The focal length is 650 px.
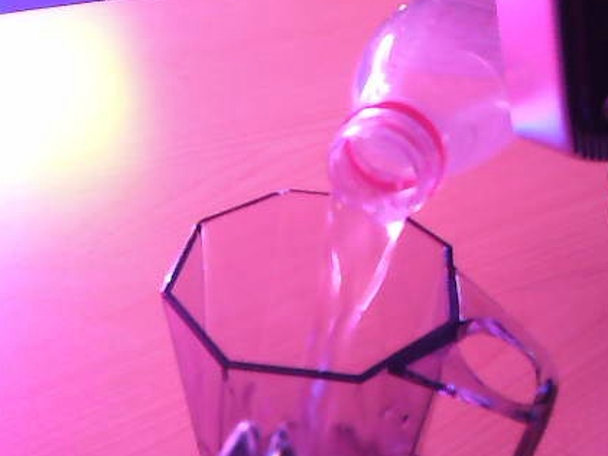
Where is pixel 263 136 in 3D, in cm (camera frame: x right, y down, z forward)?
(-2.8, -6.5, 45.9)

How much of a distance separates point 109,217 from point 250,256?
191 millimetres

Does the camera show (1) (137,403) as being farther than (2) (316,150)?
No

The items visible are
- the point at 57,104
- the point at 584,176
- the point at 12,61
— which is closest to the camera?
the point at 584,176

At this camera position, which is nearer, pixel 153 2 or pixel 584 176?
pixel 584 176

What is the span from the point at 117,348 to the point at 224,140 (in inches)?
7.62

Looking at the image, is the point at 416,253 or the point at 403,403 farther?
the point at 416,253

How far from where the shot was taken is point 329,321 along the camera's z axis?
239mm

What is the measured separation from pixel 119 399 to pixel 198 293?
0.332 ft

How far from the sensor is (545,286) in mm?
333

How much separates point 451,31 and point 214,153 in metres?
0.264

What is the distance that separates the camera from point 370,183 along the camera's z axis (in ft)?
0.626

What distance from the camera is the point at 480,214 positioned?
38.6 cm

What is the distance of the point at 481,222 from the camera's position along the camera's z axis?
1.238 feet

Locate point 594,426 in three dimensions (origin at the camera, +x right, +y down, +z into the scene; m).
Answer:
(0.116, 0.079, 0.264)

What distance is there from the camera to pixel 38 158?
432 mm

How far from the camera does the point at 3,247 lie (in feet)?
1.169

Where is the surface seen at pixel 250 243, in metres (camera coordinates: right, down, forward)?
(-0.017, 0.005, 0.211)

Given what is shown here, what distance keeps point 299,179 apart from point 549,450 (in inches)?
8.63

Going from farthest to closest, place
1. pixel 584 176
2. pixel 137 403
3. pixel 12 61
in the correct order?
pixel 12 61, pixel 584 176, pixel 137 403

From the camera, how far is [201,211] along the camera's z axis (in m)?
0.384

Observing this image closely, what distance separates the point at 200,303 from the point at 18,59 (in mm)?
453

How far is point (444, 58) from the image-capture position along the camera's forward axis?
0.196m
